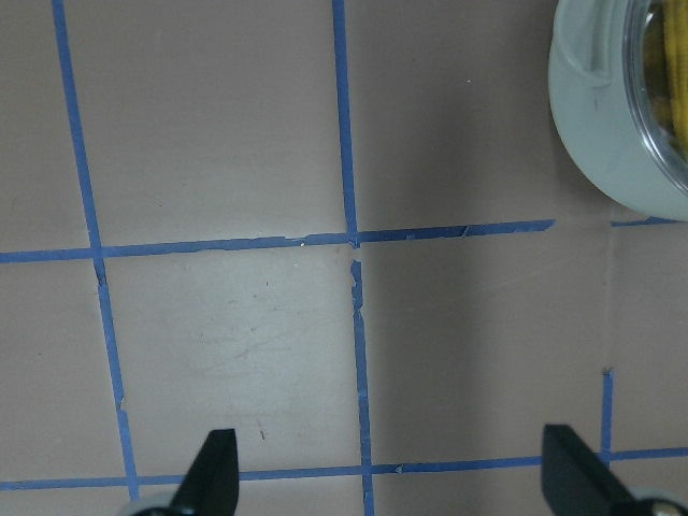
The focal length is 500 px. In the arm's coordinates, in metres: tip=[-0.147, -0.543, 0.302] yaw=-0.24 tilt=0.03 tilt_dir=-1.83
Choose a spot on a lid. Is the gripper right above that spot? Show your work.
Lid: at (656, 43)
Where the gripper would land: (362, 273)
Gap right in the picture ≈ 0.219 m
Gap up in the picture ≈ 0.179 m
Picture right, in the arm's axes = (cos(yaw), sin(yaw)) = (cos(-0.24), sin(-0.24)) = (0.971, -0.238)
Picture up, in the arm's axes = (-sin(yaw), cos(yaw)) = (0.238, 0.971)
Move = gap right × picture right + gap up × picture up = 0.219 × (0.971, -0.238) + 0.179 × (0.238, 0.971) = (0.255, 0.122) m
Goal = tip + move = (-0.147, -0.543) + (0.255, 0.122) = (0.108, -0.421) m
Length of the move = √(0.255² + 0.122²) = 0.283 m
Lined up (within 0.02 m)? 0.283 ≥ 0.02, so no
